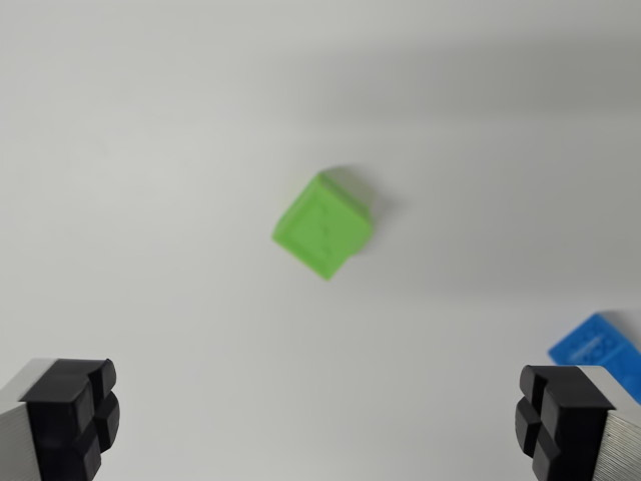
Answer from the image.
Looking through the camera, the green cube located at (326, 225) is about 37 cm away.
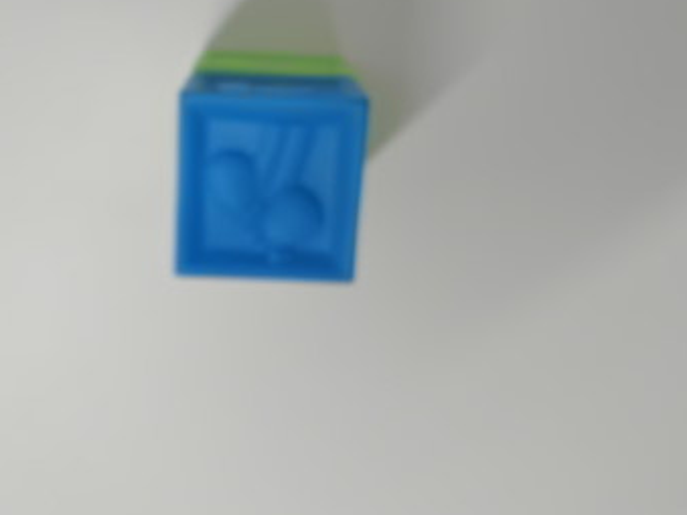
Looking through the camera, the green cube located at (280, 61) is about 38 cm away.
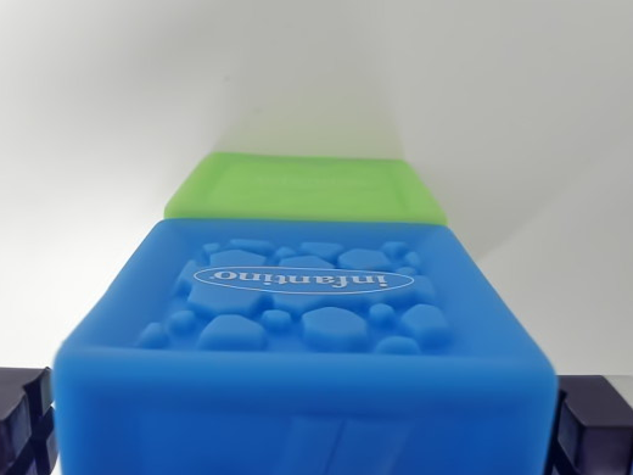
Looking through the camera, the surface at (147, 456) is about 7 cm away.
